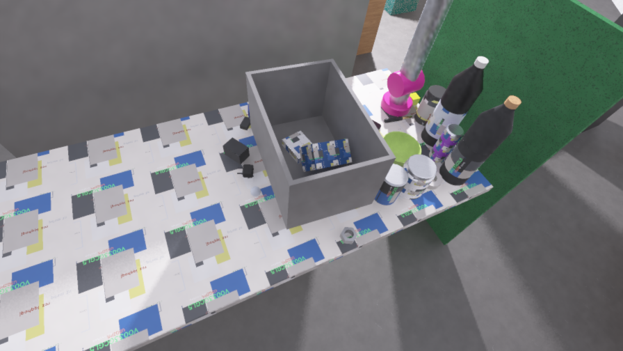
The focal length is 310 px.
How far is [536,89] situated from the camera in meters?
0.92

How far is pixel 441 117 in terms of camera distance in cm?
95.0

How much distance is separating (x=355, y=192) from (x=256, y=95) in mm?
354

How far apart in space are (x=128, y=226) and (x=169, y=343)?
66.4 centimetres

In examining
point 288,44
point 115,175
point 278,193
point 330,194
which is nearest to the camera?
point 330,194

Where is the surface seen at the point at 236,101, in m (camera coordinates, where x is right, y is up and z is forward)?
(-0.330, 0.327, 1.365)

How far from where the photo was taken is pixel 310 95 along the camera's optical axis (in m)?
0.98

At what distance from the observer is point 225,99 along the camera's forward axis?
1.33 metres

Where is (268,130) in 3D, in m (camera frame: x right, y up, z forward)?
(-0.102, 0.106, 0.727)

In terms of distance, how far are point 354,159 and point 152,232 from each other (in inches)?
22.79

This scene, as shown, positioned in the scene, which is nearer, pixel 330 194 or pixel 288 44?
pixel 330 194

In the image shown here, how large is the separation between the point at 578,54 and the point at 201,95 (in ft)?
4.04

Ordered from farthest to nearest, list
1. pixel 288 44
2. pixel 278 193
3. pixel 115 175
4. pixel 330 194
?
pixel 288 44
pixel 115 175
pixel 278 193
pixel 330 194

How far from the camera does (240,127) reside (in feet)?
3.31

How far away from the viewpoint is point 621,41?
718 millimetres

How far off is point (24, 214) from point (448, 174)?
1.16m

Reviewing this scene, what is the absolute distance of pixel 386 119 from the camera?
107.9 cm

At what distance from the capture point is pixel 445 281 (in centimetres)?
143.9

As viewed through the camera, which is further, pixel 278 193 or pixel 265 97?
pixel 265 97

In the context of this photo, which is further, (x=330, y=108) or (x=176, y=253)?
(x=330, y=108)

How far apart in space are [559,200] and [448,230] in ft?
2.71

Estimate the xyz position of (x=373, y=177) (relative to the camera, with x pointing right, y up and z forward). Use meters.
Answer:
(0.151, -0.006, 0.760)

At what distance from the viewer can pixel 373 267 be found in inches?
56.86
